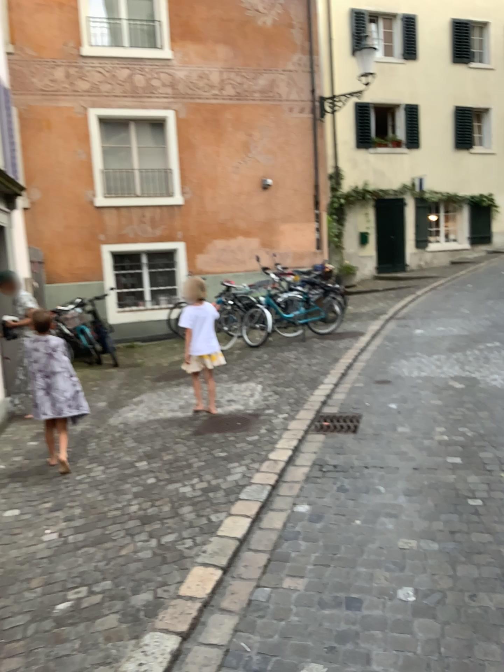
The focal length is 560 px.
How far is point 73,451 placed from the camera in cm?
470

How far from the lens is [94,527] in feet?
10.5

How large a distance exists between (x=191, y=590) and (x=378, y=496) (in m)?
1.30

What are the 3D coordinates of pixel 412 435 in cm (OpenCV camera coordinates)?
(118, 76, 420)

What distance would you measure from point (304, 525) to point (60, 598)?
1.26 m

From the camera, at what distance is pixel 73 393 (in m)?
4.43

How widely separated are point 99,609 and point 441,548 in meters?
1.59

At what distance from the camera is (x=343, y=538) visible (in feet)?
9.43

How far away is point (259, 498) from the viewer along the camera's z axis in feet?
11.0

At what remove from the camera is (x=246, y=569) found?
2666mm

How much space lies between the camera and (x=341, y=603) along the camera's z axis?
2.38 m

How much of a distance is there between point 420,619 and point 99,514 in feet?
6.38

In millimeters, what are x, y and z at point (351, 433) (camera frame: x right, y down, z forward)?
(766, 769, 4379)

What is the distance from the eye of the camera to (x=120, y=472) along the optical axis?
4.05 m

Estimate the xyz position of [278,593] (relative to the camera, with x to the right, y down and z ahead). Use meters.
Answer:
(0.11, 1.14, 2.47)

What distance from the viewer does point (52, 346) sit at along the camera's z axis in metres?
4.30
